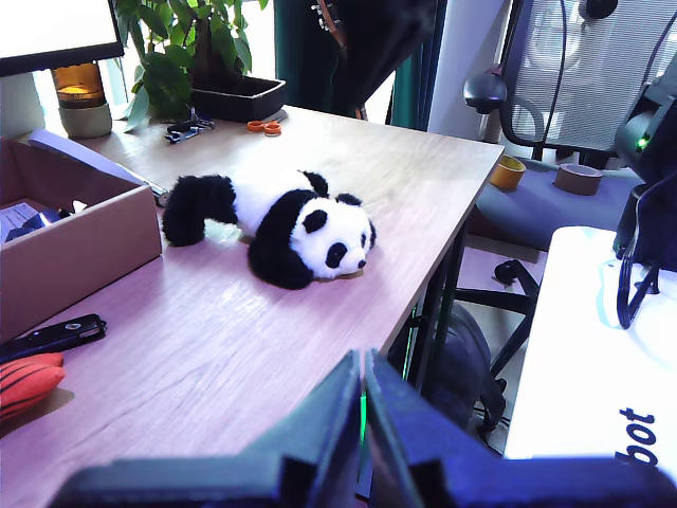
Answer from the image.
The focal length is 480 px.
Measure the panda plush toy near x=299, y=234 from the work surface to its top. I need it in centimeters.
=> 5.7 centimetres
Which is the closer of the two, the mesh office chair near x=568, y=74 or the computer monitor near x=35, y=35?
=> The computer monitor
